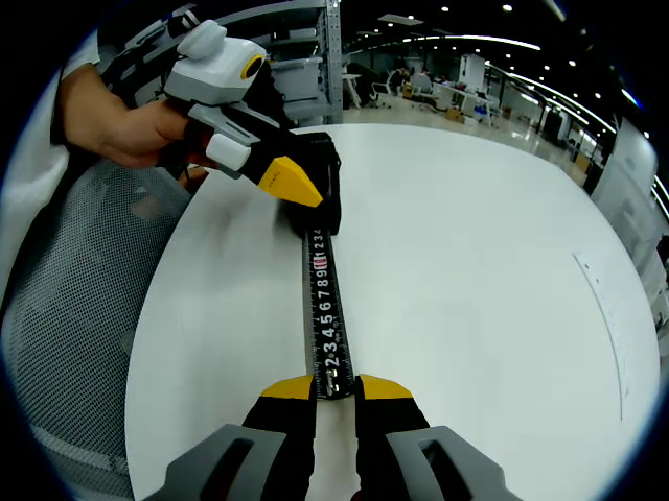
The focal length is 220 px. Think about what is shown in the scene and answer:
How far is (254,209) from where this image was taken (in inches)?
10.21

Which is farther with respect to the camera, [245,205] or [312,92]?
[312,92]

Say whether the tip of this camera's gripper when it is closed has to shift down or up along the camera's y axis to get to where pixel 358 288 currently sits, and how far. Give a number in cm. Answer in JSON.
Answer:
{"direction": "up", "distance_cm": 4.3}

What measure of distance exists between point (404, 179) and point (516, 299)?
0.216 metres

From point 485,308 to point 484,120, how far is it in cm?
485.8

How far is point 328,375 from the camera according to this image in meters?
0.114

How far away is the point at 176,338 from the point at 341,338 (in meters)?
0.147

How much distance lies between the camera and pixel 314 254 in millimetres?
182

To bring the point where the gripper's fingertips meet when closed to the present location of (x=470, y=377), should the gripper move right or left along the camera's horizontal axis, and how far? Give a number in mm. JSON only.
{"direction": "right", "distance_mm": 91}

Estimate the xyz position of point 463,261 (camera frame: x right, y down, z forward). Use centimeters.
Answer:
(12.1, -0.4, 18.9)

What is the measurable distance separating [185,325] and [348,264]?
0.524 feet

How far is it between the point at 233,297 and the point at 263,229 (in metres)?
0.089

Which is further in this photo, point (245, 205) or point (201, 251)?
point (245, 205)

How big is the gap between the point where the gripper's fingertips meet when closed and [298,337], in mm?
45

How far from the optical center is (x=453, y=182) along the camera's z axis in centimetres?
28.6

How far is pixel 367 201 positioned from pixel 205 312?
0.696ft

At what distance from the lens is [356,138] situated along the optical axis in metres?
0.404

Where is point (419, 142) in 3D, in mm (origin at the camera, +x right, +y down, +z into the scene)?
(172, -257, 387)

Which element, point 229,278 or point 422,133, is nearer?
point 229,278

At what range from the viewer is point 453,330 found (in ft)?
0.479

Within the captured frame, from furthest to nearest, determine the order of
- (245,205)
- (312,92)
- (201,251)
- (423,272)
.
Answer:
(312,92)
(245,205)
(201,251)
(423,272)

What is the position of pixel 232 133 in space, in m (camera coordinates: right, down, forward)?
(-0.081, -0.103, 0.136)

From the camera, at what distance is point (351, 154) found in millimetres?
347

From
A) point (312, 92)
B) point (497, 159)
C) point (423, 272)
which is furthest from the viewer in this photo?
point (312, 92)

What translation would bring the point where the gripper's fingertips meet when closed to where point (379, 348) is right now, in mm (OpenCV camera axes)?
(26, -5, 19)

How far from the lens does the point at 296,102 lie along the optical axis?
99.1 centimetres

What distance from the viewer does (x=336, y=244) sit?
0.709 feet
